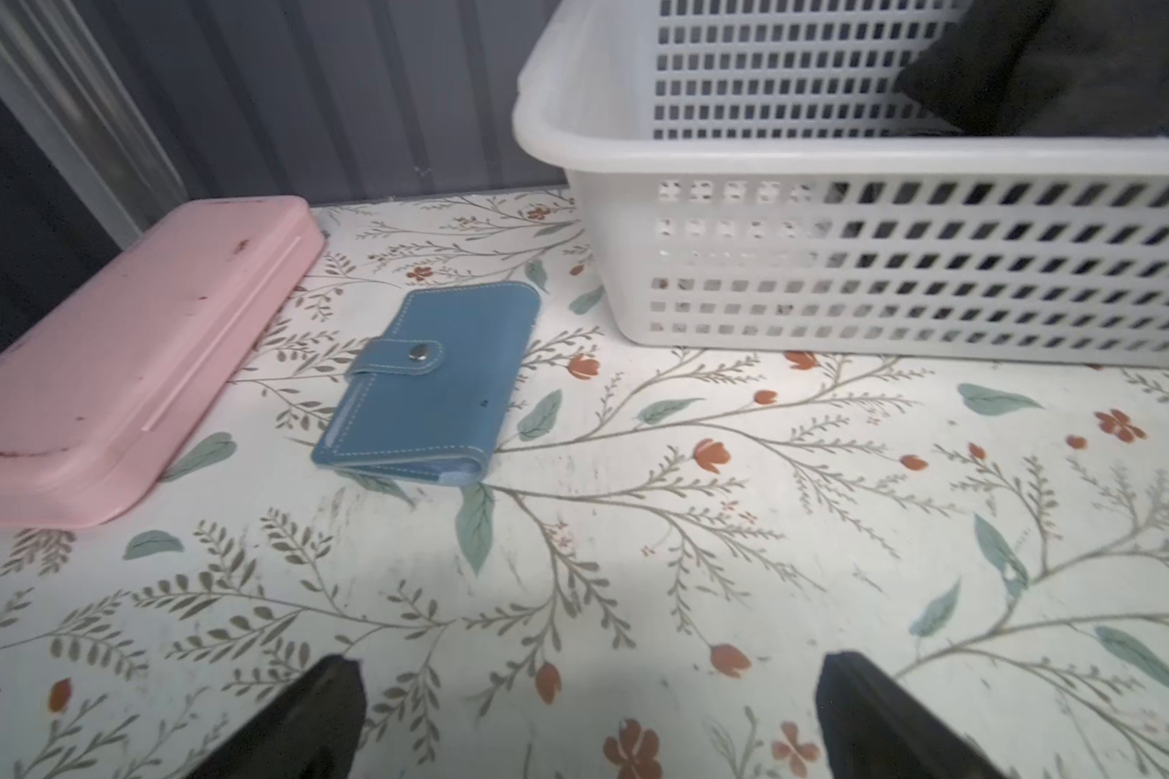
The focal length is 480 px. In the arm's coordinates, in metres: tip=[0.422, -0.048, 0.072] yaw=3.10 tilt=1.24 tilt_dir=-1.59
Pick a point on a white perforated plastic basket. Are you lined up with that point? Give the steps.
White perforated plastic basket: pixel (782, 228)
Where the gripper would land if it went straight down: (596, 746)
Error right in the image ≈ 0.073 m
Error up in the image ≈ 0.131 m
Image right, in the arm's axes = (cos(yaw), sin(yaw)) = (cos(3.10), sin(3.10)) = (-0.999, 0.042)
Image up, in the arm's axes = (-sin(yaw), cos(yaw)) = (-0.042, -0.999)
Move = error right * image right + error up * image up = 0.073 * (-0.999, 0.042) + 0.131 * (-0.042, -0.999) = (-0.078, -0.128) m
New position = tip + move = (0.422, -0.048) + (-0.078, -0.128) = (0.344, -0.176) m
Distance to move = sqrt((-0.078)^2 + (-0.128)^2) = 0.150 m
Lined up (within 0.02 m)? 0.150 >= 0.02, so no
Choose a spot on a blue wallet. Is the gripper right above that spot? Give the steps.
Blue wallet: pixel (415, 424)
Where the gripper would land if it went straight down: (596, 746)
Error right in the image ≈ -0.069 m
Error up in the image ≈ 0.097 m
Image right, in the arm's axes = (cos(yaw), sin(yaw)) = (cos(3.10), sin(3.10)) = (-0.999, 0.042)
Image up, in the arm's axes = (-sin(yaw), cos(yaw)) = (-0.042, -0.999)
Move = error right * image right + error up * image up = -0.069 * (-0.999, 0.042) + 0.097 * (-0.042, -0.999) = (0.065, -0.100) m
New position = tip + move = (0.422, -0.048) + (0.065, -0.100) = (0.487, -0.148) m
Distance to move = sqrt(0.065^2 + (-0.100)^2) = 0.119 m
Lined up (within 0.02 m)? 0.119 >= 0.02, so no
